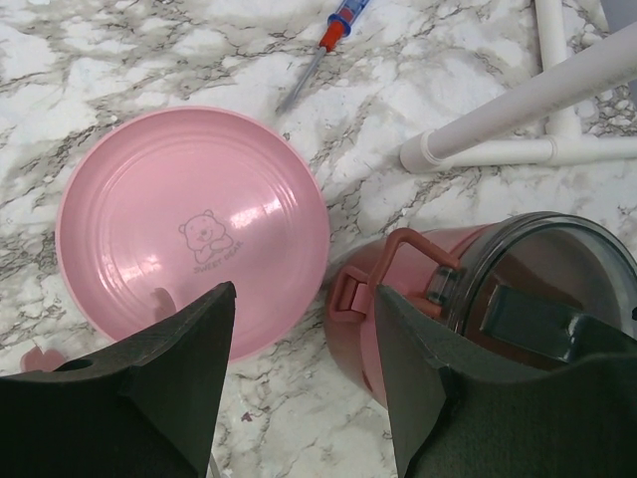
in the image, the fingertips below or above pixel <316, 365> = above
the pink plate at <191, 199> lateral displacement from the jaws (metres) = left: 0.10
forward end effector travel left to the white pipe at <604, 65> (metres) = 0.11
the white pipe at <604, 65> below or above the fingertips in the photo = above
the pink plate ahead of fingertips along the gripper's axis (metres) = 0.15
